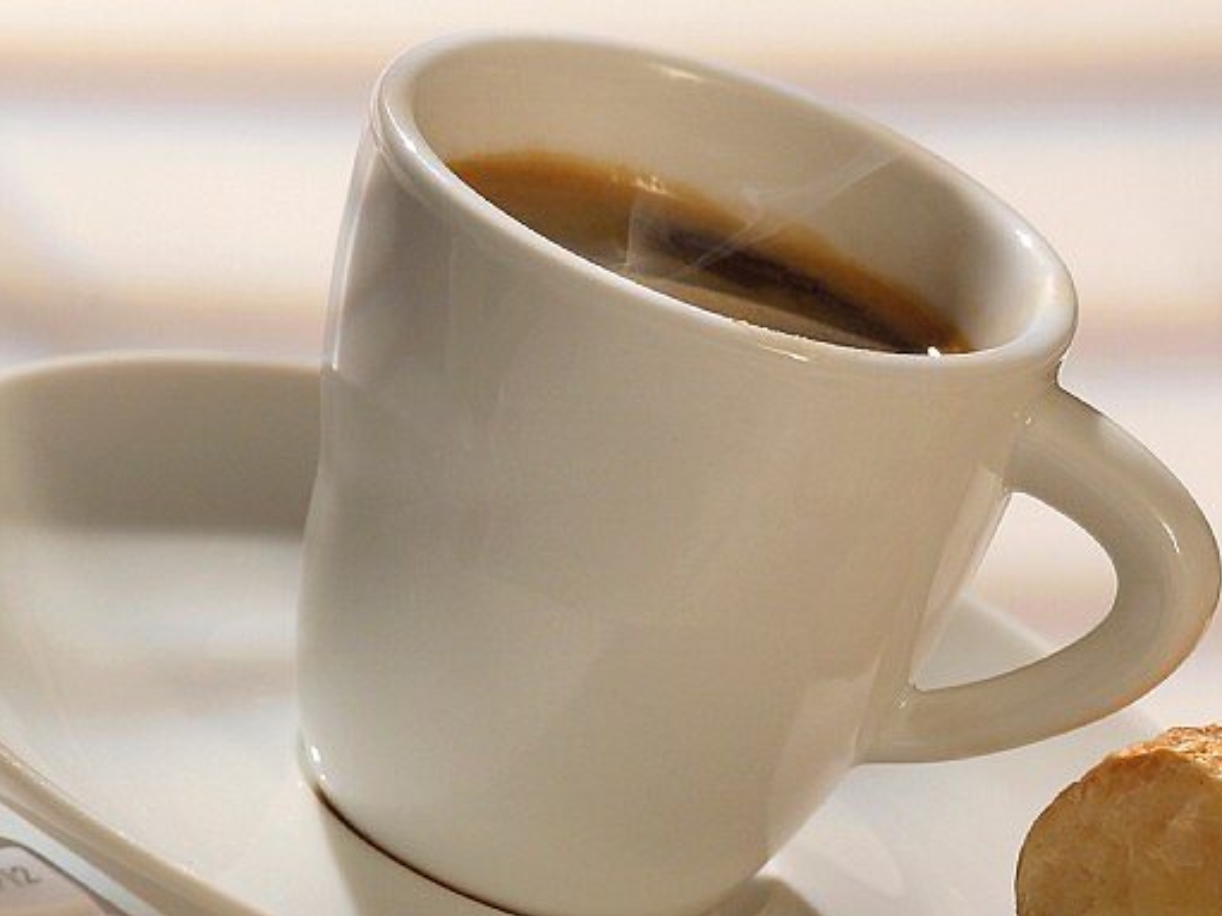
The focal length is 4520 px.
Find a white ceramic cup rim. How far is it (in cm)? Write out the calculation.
Location: (666, 307)
Opposite edges: (371, 106), (1077, 316)
Span in the image = √((1077 - 371)² + (316 - 106)²) = 737 px
Actual span ≈ 6.5 cm
Depth = focal length × actual span / span in the image = 4520 × 6.5 / 737 = 39.9 cm
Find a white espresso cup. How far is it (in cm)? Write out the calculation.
Location: (677, 496)
Opposite edges: (307, 591), (1079, 400)
Span in the image = √((1079 - 307)² + (591 - 400)²) = 795 px
Actual span ≈ 7.3 cm
Depth = focal length × actual span / span in the image = 4520 × 7.3 / 795 = 41.5 cm
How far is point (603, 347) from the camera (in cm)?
39.1
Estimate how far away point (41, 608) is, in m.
0.435
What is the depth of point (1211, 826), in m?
0.400
